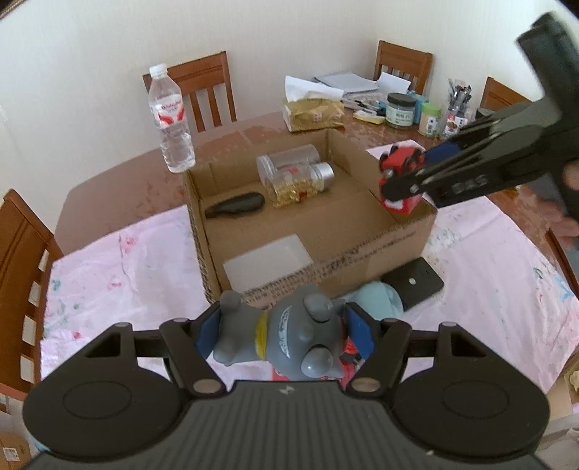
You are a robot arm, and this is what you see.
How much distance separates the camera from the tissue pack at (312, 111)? 53.9 centimeters
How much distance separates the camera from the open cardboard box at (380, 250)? 25.1 centimeters
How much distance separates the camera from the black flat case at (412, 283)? 28.2 centimeters
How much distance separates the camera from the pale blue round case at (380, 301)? 25.8 centimeters
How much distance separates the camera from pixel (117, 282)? 31.5 centimeters
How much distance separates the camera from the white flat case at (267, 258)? 26.3 centimeters
